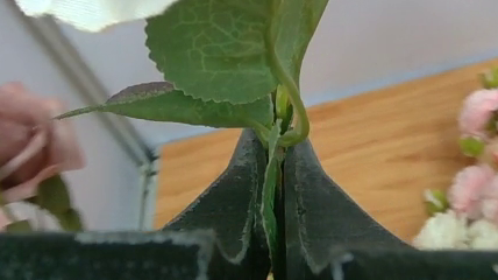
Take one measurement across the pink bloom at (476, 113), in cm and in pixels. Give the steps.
True size ≈ 6.2 cm
Edge pixels: (465, 134), (491, 89)
Apparent size = sqrt((491 - 465)^2 + (134 - 89)^2) = 52 px
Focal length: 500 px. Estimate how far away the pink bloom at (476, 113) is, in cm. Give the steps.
Depth = focal length * true size / apparent size = 500 * 6.2 / 52 = 59.6 cm
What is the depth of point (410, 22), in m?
0.70
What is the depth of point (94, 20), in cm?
6.9
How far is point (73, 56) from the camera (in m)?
0.68
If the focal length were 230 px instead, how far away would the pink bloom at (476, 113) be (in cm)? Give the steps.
Depth = focal length * true size / apparent size = 230 * 6.2 / 52 = 27.4 cm
